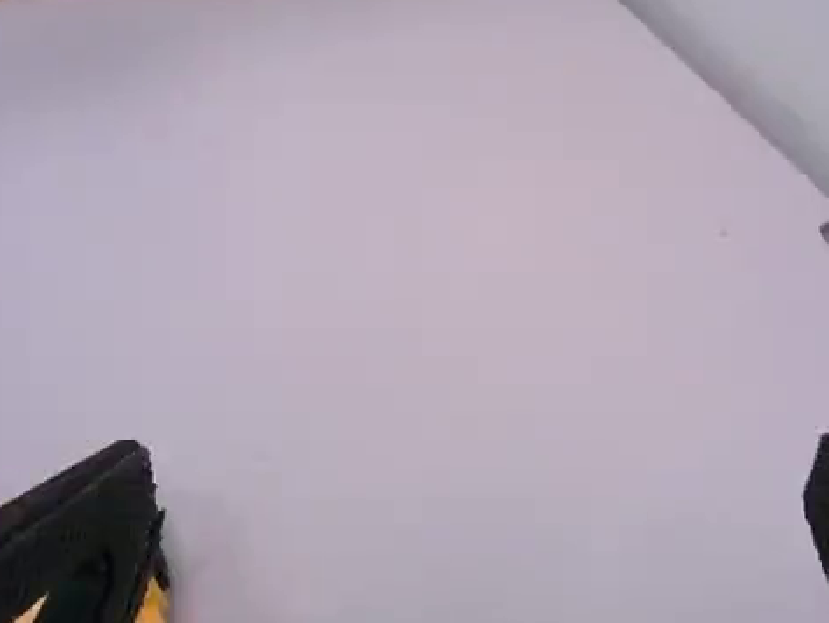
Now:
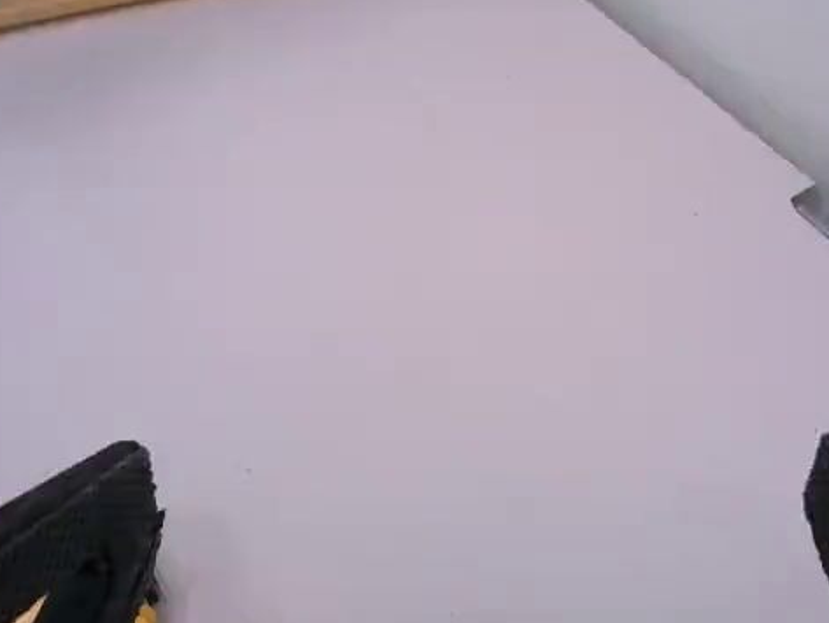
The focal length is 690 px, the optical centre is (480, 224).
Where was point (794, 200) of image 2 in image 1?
[823, 229]
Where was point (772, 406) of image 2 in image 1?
[790, 435]
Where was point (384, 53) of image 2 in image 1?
[420, 43]
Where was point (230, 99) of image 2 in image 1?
[262, 76]
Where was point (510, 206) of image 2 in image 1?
[538, 209]
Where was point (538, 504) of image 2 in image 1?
[551, 516]
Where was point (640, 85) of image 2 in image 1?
[675, 97]
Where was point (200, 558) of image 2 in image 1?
[206, 543]
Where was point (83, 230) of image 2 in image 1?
[106, 197]
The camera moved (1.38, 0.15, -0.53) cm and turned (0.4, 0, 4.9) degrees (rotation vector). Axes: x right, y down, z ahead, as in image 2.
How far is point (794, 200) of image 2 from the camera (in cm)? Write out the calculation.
In image 1: (823, 229)
Lens distortion: small
Corrected for the turn = (823, 229) rotated by (-0.4, 0, -4.9) degrees = (822, 204)
Shift in x = 822 - 794 = 28 px
Pixels from centre = 822 - 480 = 342 px
Depth = (focal length * move right - pixels from centre * move ahead) / shift = (690 * 1.38 - 342 * (-0.53)) / 28 = (952.2 - (-181.26)) / 28 = 1133.46 / 28 = 40.5 cm
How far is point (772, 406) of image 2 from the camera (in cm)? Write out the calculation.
In image 1: (790, 435)
Lens distortion: small
Corrected for the turn = (790, 435) rotated by (-0.4, 0, -4.9) degrees = (808, 413)
Shift in x = 808 - 772 = 36 px
Pixels from centre = 808 - 480 = 328 px
Depth = (focal length * move right - pixels from centre * move ahead) / shift = (690 * 1.38 - 328 * (-0.53)) / 36 = (952.2 - (-173.84)) / 36 = 1126.04 / 36 = 31.3 cm
